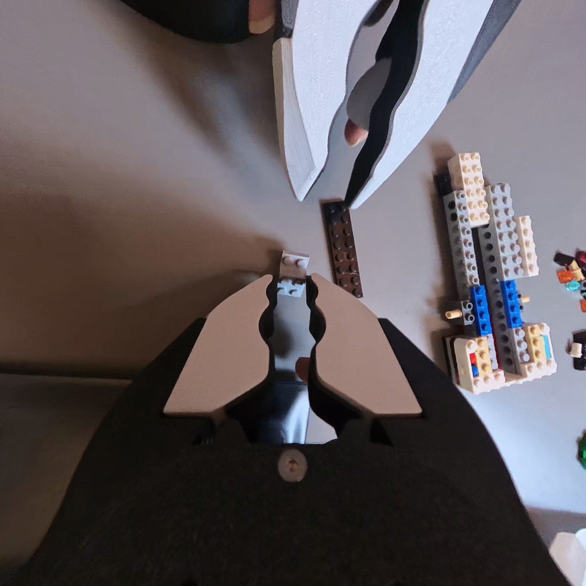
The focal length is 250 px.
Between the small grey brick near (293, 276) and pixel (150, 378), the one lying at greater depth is the small grey brick near (293, 276).
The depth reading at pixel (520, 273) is 6.5 inches.
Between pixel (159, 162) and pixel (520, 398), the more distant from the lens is pixel (520, 398).
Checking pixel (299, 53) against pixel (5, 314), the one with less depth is pixel (299, 53).
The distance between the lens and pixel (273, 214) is 6.1 inches.
